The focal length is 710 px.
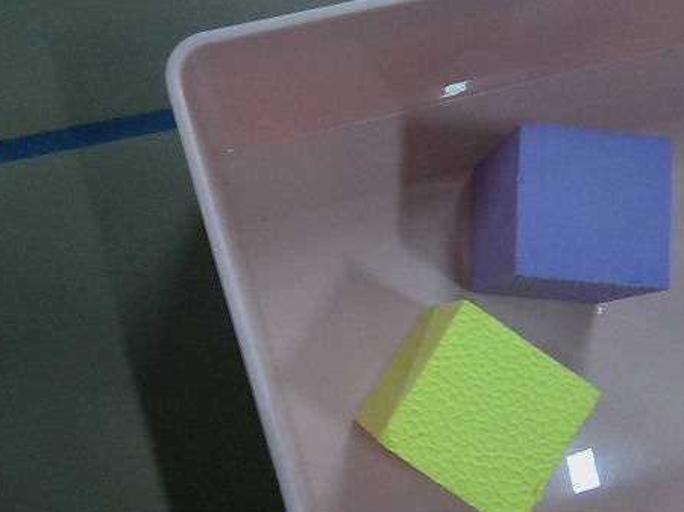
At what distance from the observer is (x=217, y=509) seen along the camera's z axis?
0.980ft

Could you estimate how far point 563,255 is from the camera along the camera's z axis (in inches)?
10.62

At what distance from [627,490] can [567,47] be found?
0.658ft

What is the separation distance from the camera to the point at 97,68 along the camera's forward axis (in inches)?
12.55

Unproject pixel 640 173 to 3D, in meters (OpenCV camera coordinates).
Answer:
(0.116, -0.032, 0.278)

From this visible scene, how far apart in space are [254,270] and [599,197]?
14.6 centimetres

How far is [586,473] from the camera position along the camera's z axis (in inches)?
12.60

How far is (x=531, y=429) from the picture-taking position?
25.8 cm

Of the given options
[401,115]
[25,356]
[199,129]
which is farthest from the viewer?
[401,115]

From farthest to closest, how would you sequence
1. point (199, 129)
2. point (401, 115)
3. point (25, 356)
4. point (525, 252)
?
point (401, 115) → point (25, 356) → point (525, 252) → point (199, 129)

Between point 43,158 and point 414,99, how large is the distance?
169mm

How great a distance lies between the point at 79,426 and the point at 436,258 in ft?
0.57

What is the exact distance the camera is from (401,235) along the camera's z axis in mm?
324

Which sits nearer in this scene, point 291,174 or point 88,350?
point 88,350

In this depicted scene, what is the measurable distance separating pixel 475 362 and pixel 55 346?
0.18 m

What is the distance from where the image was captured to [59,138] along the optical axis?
1.026 feet

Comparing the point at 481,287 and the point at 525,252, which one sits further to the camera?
the point at 481,287

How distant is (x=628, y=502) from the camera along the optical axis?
0.32m

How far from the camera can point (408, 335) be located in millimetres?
314

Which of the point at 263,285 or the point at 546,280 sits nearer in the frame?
the point at 546,280

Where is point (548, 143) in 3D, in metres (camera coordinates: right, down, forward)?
(0.079, -0.044, 0.276)

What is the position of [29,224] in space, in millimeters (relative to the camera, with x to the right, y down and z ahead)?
(-137, -14, 306)

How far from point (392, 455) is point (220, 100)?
167 millimetres
